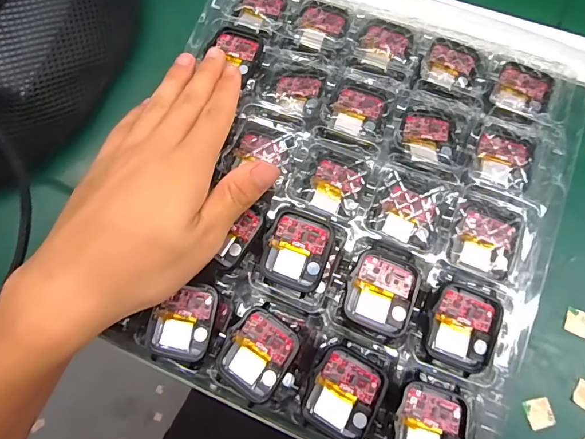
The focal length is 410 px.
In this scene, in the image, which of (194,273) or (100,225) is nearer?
(100,225)

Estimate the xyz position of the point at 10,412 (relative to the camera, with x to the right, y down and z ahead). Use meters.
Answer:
(-0.143, 0.095, 0.219)

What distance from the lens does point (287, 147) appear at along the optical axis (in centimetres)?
26.7

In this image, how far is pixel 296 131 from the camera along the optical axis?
271mm

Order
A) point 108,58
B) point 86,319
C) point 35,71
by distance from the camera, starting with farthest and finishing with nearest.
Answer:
point 108,58 > point 35,71 > point 86,319

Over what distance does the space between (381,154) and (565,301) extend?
15.1 centimetres

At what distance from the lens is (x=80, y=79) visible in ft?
0.939

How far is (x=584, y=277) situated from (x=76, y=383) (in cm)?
96.4

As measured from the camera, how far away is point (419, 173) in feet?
0.868

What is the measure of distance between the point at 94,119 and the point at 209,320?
180 millimetres

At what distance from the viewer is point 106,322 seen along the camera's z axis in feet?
0.685

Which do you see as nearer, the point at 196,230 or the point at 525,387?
the point at 196,230

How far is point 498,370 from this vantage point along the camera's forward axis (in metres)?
0.255

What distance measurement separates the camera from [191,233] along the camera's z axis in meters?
0.218

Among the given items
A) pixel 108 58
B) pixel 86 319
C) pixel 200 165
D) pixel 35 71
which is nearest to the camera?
pixel 86 319

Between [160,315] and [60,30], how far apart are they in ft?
0.672

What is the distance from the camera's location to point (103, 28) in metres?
0.291

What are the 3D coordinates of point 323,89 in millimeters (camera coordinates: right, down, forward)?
(21, -91, 276)

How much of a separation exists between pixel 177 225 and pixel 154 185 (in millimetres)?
24

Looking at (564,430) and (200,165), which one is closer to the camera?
(200,165)

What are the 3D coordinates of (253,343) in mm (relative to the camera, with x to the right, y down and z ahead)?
(-23, 68, 246)

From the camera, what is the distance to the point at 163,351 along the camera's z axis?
247mm

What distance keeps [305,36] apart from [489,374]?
0.245 metres
